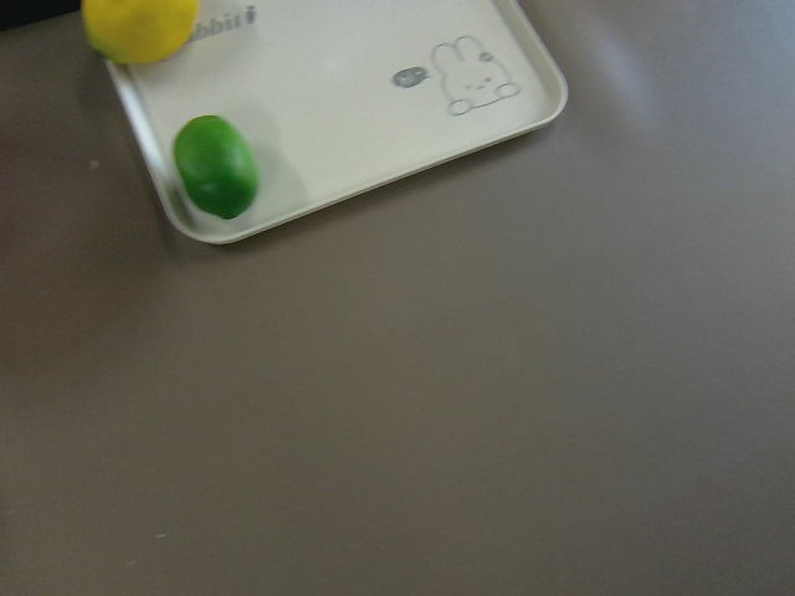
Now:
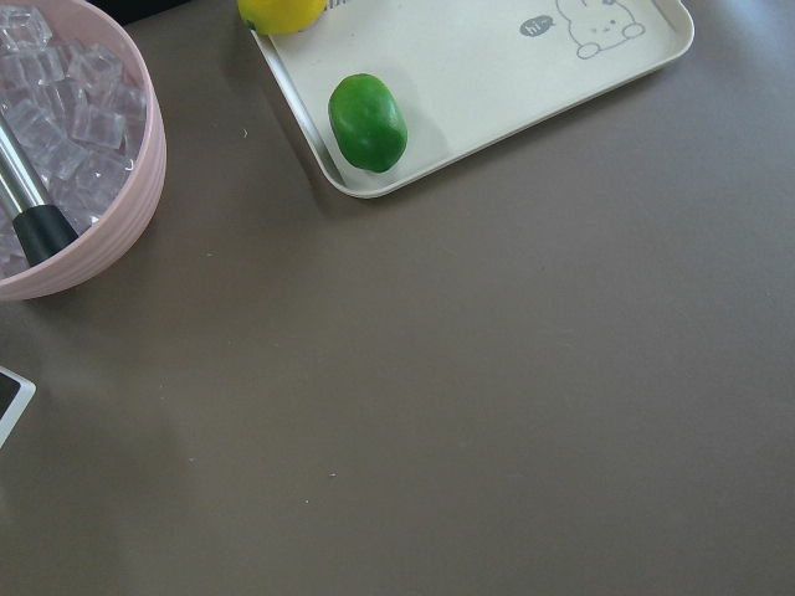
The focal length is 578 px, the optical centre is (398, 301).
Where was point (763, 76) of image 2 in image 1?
[631, 146]
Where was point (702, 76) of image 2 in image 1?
[572, 142]
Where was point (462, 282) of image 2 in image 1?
[306, 340]
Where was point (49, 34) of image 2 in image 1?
out of view
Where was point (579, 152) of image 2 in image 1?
[441, 211]
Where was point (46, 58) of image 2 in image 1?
out of view
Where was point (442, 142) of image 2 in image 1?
[302, 190]
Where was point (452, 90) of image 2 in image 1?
[318, 136]
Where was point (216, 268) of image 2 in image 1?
[42, 311]
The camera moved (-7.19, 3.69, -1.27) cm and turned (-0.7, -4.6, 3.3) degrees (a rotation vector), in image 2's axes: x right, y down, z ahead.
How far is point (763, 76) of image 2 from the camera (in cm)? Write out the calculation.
Same point in image 1: (631, 146)
Lens distortion: small
Without the rotation = (631, 146) rotated by (0.7, 4.6, -3.3) degrees = (678, 118)
Disparity in x = 678 - 763 = -85 px
Pixels from centre = 678 - 398 = 280 px
Depth = (focal length * move right - pixels from centre * move ahead) / disparity = (578 * (-7.19) - 280 * (-1.27)) / (-85) = (-4155.82 - (-355.6)) / (-85) = -3800.22 / (-85) = 44.7 cm
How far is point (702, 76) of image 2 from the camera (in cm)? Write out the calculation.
Same point in image 1: (572, 142)
Lens distortion: small
Without the rotation = (572, 142) rotated by (0.7, 4.6, -3.3) degrees = (615, 118)
Disparity in x = 615 - 702 = -87 px
Pixels from centre = 615 - 398 = 217 px
Depth = (focal length * move right - pixels from centre * move ahead) / disparity = (578 * (-7.19) - 217 * (-1.27)) / (-87) = (-4155.82 - (-275.59)) / (-87) = -3880.23 / (-87) = 44.6 cm
